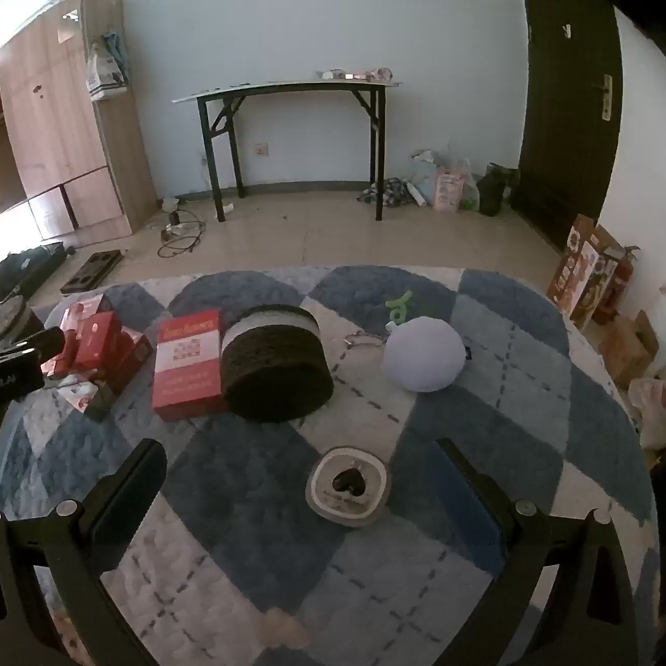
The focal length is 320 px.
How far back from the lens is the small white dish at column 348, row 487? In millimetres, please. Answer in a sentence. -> The distance between the lens and the small white dish at column 348, row 487 is 173 mm.
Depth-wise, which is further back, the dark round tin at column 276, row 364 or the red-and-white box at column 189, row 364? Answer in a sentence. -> Between the dark round tin at column 276, row 364 and the red-and-white box at column 189, row 364, the more distant from the lens is the red-and-white box.
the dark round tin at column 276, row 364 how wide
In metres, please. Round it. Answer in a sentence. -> From the image, the width of the dark round tin at column 276, row 364 is estimated at 0.07 m.
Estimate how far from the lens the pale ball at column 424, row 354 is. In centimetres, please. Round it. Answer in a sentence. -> In this image, the depth of the pale ball at column 424, row 354 is roughly 22 cm.
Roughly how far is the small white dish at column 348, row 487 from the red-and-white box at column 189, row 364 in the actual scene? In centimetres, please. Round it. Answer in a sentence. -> The small white dish at column 348, row 487 and the red-and-white box at column 189, row 364 are 16 cm apart.
